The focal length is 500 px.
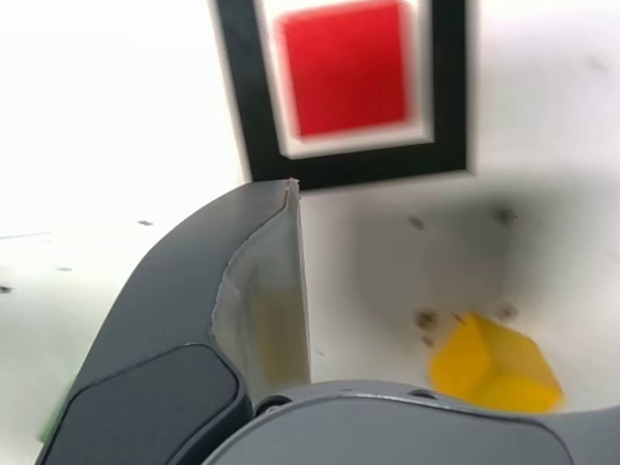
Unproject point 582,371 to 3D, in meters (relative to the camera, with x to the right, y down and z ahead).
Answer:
(0.145, 0.074, 0.269)

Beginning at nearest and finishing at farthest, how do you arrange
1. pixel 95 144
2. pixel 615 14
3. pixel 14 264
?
pixel 615 14 → pixel 95 144 → pixel 14 264

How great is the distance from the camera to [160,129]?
211mm

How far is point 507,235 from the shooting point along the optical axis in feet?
0.763

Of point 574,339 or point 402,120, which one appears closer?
point 402,120

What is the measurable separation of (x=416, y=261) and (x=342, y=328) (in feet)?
0.173

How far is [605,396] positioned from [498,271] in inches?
4.21

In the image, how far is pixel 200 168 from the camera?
21.9 cm

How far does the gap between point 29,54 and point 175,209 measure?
0.087m

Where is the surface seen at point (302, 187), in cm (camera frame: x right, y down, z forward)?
(-0.3, -2.0, 22.3)

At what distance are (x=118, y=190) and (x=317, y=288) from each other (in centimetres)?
10.5

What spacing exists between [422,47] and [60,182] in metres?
0.168

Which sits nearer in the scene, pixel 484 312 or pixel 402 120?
pixel 402 120

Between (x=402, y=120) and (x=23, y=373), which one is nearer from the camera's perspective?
(x=402, y=120)

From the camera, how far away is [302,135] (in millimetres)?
211

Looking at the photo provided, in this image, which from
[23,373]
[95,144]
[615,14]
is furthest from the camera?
[23,373]

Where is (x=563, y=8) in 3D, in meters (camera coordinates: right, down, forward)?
(0.095, -0.084, 0.188)

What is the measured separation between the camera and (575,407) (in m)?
0.281

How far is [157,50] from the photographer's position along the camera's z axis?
0.195 m

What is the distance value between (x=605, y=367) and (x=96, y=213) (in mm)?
272

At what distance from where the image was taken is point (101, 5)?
0.188m

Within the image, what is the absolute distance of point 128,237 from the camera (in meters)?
0.236

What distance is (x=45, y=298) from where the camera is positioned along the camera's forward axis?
0.830 ft
